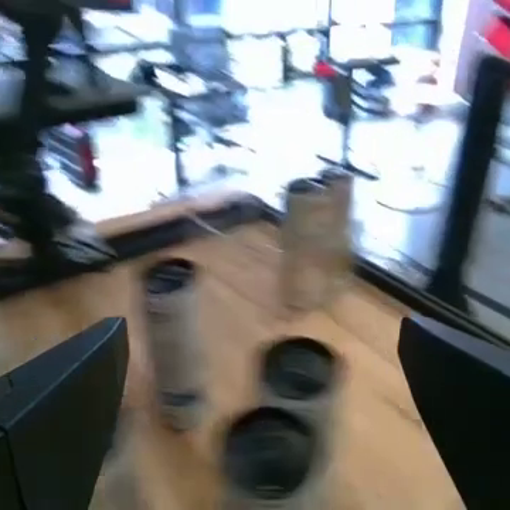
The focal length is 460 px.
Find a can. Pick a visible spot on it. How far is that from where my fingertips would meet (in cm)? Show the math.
Where the fingertips would meet: pixel (270, 333), depth ≈ 10.9 cm
Can: pixel (169, 278), depth ≈ 37.1 cm
Ahead = object depth − fingertip depth = 37.1 − 10.9 = 26.2 cm
Right of the fingertips ≈ -5.6 cm
Down from the fingertips ≈ 0.1 cm
Distance = √(ahead² + right² + down²) = √(26.2² + (-5.6)² + 0.1²) = 26.8 cm
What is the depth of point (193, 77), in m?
2.473
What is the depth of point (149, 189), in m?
3.074
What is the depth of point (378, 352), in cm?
51.0
